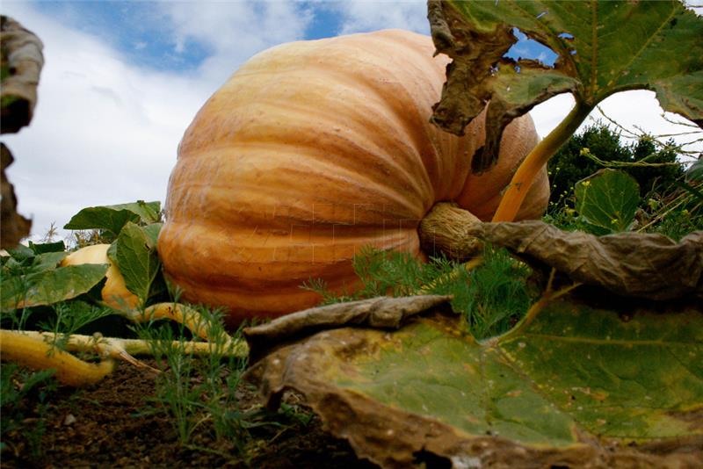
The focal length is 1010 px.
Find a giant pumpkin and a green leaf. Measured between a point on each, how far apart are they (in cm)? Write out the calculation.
Giant pumpkin: at (322, 169), depth ≈ 170.7 cm
Green leaf: at (115, 216), depth ≈ 203.1 cm
Difference in the image plane ≈ 43.1 cm
Depth difference = 203.1 - 170.7 = 32.4 cm
Distance = √(difference in the image plane² + depth difference²) = √(43.1² + 32.4²) = 53.9 cm
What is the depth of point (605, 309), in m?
1.266
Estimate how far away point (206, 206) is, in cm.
175.4
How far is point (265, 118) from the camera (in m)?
1.744
